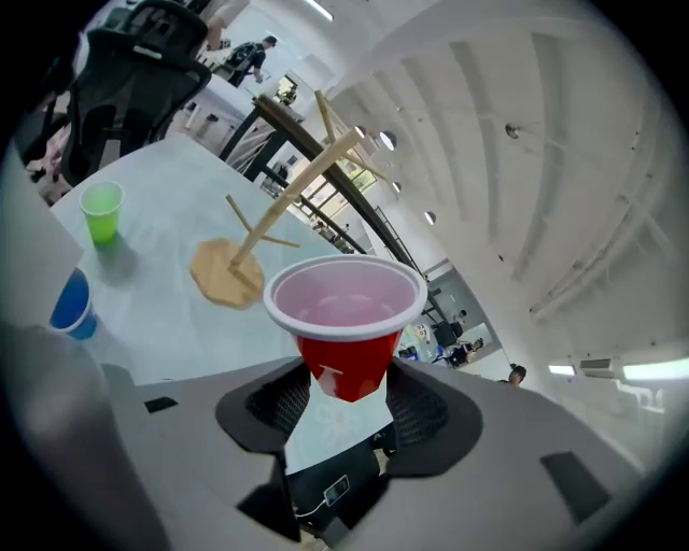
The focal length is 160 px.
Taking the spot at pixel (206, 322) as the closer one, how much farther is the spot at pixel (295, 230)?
0.399 m.
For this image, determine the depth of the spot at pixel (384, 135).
3.093 m.
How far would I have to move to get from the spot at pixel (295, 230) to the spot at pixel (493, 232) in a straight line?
6.007 m.
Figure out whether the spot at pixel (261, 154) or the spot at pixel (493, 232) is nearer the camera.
The spot at pixel (261, 154).
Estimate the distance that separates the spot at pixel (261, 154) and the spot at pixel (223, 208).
0.417 m.
